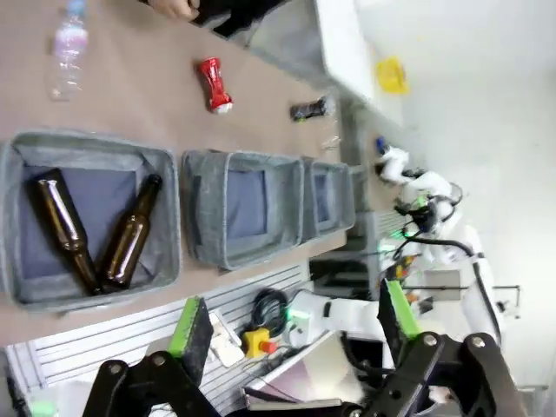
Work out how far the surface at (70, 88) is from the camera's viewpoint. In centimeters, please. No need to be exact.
Roughly 39 cm from the viewpoint.
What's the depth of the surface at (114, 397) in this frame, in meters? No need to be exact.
About 0.08 m.
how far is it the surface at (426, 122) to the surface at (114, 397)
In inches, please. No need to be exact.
Just about 146 in.
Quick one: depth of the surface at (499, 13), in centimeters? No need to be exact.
159 cm, roughly.
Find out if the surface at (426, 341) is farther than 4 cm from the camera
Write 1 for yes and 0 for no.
1
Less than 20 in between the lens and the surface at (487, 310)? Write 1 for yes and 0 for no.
0
